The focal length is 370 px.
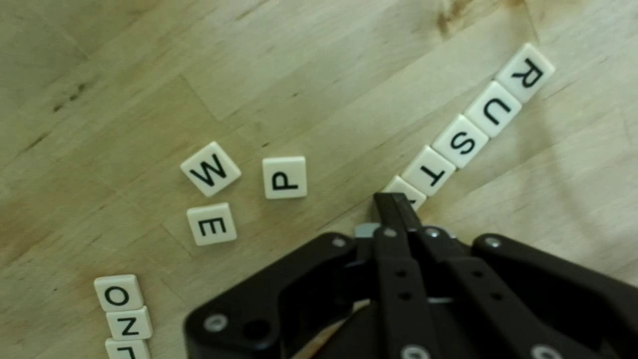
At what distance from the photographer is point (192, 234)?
171 millimetres

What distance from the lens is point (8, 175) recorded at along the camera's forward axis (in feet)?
0.500

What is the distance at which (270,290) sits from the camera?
9.7 cm

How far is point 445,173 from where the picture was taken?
167mm

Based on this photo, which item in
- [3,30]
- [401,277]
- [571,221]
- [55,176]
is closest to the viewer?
[401,277]

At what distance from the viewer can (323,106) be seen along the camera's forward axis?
15.3 cm

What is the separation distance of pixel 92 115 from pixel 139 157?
0.023 meters

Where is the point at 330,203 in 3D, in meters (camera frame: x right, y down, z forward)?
(0.004, 0.011, 0.171)

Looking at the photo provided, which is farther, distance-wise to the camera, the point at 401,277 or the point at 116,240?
the point at 116,240

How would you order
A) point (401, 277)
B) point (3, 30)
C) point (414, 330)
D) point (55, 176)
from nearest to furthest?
point (414, 330)
point (401, 277)
point (3, 30)
point (55, 176)

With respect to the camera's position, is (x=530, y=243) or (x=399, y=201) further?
(x=530, y=243)

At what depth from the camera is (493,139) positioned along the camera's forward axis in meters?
0.166

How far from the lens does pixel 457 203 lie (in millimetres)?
177

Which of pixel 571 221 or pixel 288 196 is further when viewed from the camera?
pixel 571 221

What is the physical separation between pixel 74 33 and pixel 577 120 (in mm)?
211

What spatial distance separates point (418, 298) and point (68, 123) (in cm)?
14.7

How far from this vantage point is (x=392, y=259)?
0.342 ft

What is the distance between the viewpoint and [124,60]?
5.47 inches

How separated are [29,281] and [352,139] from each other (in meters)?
0.166

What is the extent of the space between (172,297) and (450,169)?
0.489 feet

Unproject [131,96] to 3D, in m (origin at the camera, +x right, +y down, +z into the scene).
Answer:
(-0.075, -0.033, 0.144)

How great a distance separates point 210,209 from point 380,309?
4.03 inches

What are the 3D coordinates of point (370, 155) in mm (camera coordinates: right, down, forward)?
(22, -11, 163)
